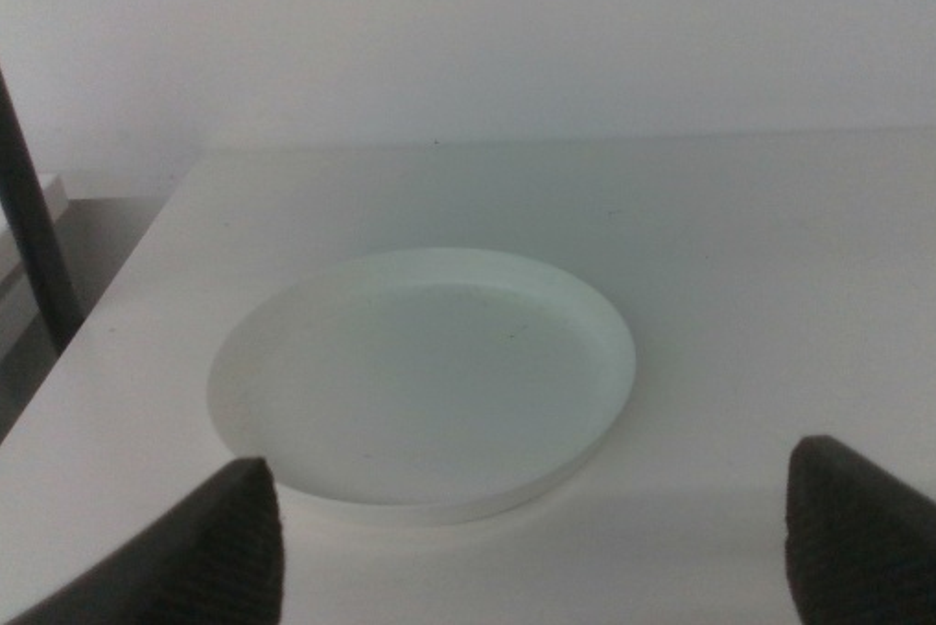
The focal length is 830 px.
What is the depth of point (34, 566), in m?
0.295
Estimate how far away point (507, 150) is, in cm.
61.5
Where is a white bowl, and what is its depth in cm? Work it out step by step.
Pixel: (424, 377)
Edges: (228, 336), (618, 417)
Size in pixels = √((618 - 228)² + (417 - 336)²) = 398 px
True size ≈ 18.1 cm
Distance from the camera = focal length × true size / size in pixels = 830 × 18.1 / 398 = 37.7 cm
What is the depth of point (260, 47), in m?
0.576
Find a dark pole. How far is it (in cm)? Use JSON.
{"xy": [4, 146], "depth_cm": 40.2}
